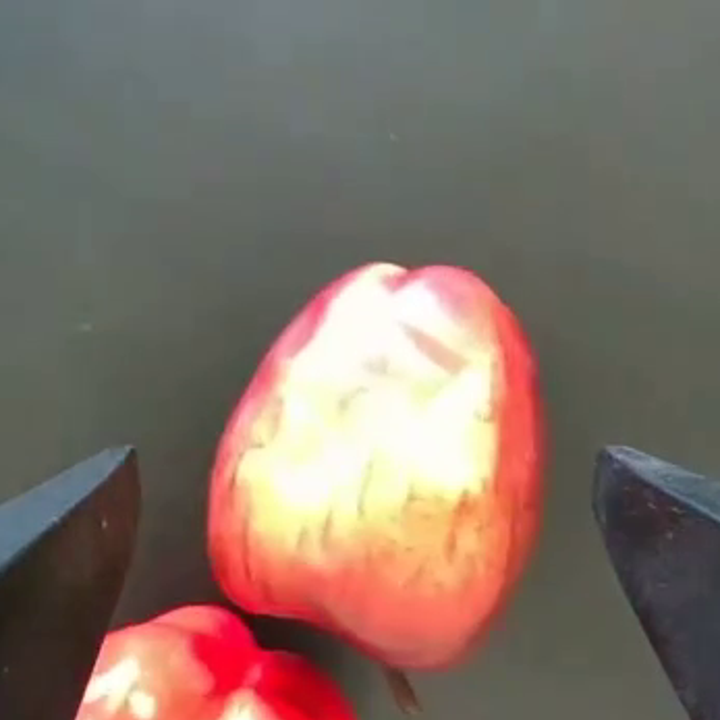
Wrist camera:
Determine whether the wrinkled red bell pepper seen at (191,687) is positioned to the right of the gripper in the frame. Return JSON.
Answer: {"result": false}
How far does the wrinkled red bell pepper seen at (191,687) lie from the point of view of this shot in metres? Round it. Return JSON.
Answer: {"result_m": 0.13}
